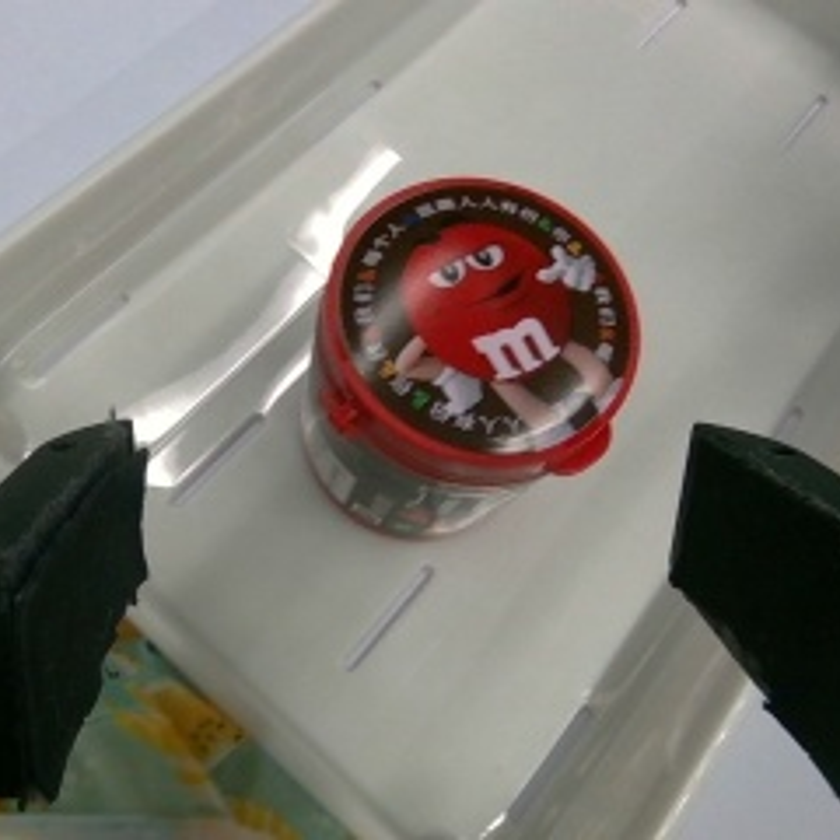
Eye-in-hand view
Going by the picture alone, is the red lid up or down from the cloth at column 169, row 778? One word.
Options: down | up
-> up
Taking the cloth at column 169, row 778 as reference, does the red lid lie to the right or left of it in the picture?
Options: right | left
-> right
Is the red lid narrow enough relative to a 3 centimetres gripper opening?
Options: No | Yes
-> No
